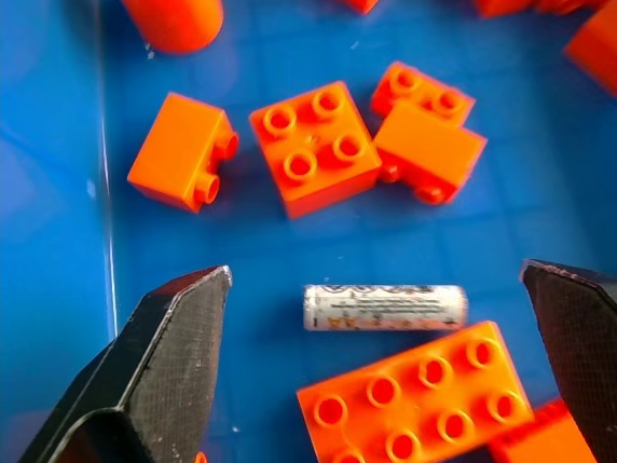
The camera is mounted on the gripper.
Prompt: What would you say the width of the batteries is? Answer in cm.
Response: Approximately 1.3cm.

Prompt: Can u tell how long the batteries is
Answer in cm.
Response: 4.7cm end to end.

Prompt: what depth is the long orange brick at
Answer in cm.
Response: Roughly 11.7cm.

